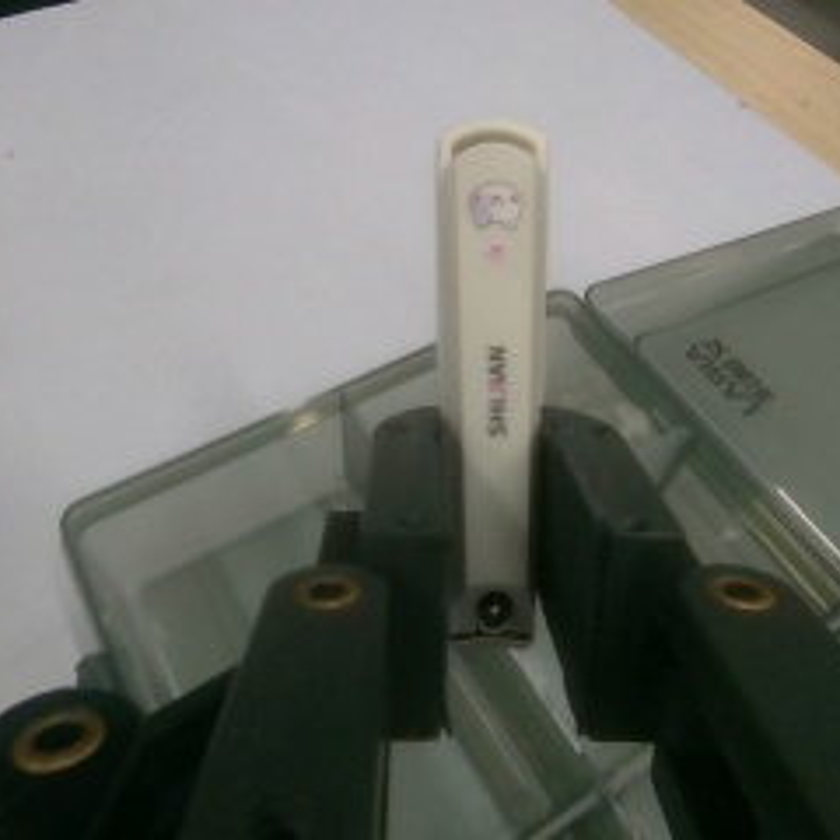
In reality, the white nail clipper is 1.1 cm wide.
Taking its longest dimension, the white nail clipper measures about 6.0 cm.
